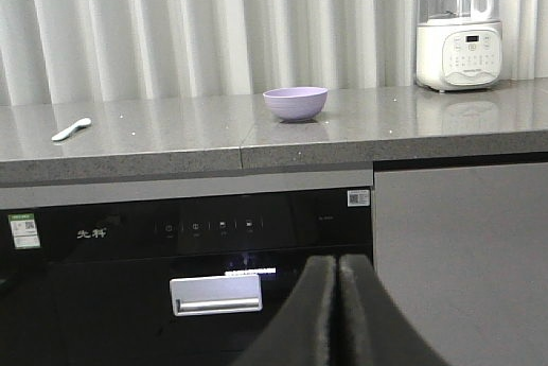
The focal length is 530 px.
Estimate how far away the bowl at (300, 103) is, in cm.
105.1
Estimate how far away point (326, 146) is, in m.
0.885
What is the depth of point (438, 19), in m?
1.295
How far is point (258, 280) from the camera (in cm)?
96.7
